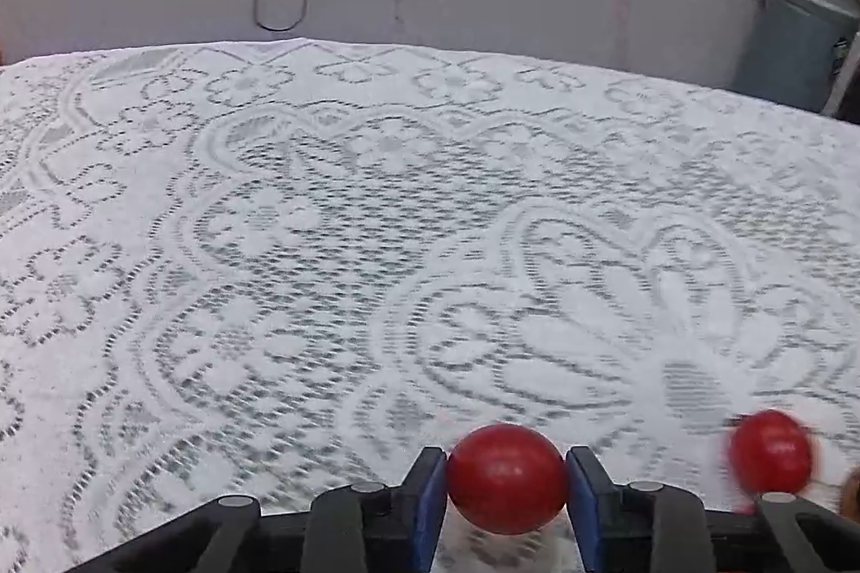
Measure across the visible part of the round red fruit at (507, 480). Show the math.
Real span ≈ 2.8 cm
Edge pixels: (507, 423), (507, 535)
Apparent span = 535 - 423 = 112 px
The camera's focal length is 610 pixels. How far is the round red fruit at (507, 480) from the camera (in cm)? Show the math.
Distance from the camera = focal length · real span / apparent span = 610 · 2.8 / 112 = 15.2 cm
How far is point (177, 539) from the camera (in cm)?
8.1
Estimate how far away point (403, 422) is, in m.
0.199
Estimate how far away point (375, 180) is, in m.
0.293
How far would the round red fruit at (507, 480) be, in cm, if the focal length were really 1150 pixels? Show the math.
Distance from the camera = focal length · real span / apparent span = 1150 · 2.8 / 112 = 28.8 cm
